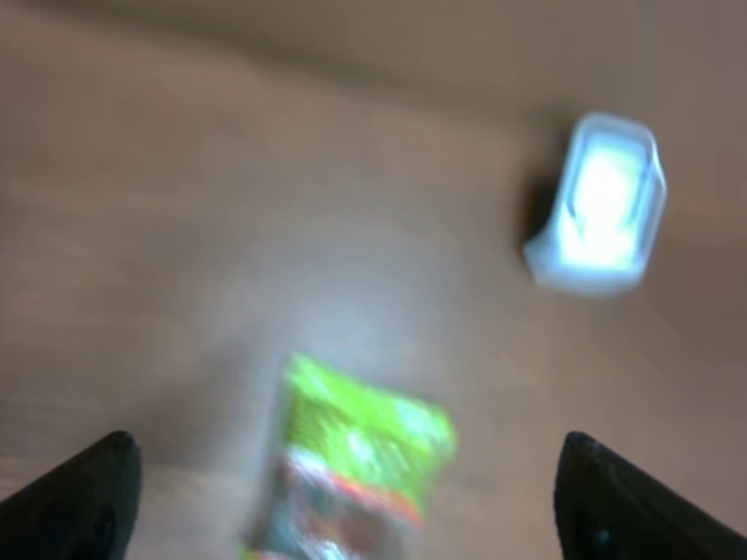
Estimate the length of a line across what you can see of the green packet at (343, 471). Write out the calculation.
Actual span: about 13.7 cm
Edge pixels: (281, 457), (428, 492)
Span in the image = sqrt((428 - 281)^2 + (492 - 457)^2) = 151 px
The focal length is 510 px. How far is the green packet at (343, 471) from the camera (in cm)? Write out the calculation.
Distance from the camera = focal length * actual span / span in the image = 510 * 13.7 / 151 = 46.3 cm
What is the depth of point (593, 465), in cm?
8.0
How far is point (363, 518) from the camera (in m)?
0.43
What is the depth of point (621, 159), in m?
0.47
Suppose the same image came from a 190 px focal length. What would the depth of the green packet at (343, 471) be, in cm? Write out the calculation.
Distance from the camera = focal length * actual span / span in the image = 190 * 13.7 / 151 = 17.2 cm
